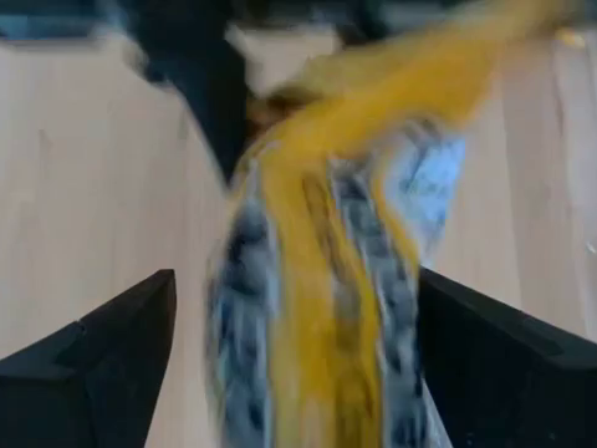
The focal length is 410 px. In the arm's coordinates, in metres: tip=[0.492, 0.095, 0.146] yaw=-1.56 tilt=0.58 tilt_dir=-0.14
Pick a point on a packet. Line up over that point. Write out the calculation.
Packet: pixel (332, 274)
Spot straight below the gripper: (242, 304)
Offset right in the image ≈ 0.004 m
Offset up in the image ≈ 0.002 m
Image right, in the arm's axes = (cos(yaw), sin(yaw)) = (cos(-1.56), sin(-1.56)) = (0.011, -1.000)
Image up, in the arm's axes = (-sin(yaw), cos(yaw)) = (1.000, 0.011)
Move = offset right × image right + offset up × image up = 0.004 × (0.011, -1.000) + 0.002 × (1.000, 0.011) = (0.002, -0.004) m
New position = tip + move = (0.492, 0.095) + (0.002, -0.004) = (0.494, 0.091) m
Length of the move = √(0.002² + (-0.004)²) = 0.004 m
Lined up to begin with (within 0.02 m)? 0.004 < 0.02, so yes
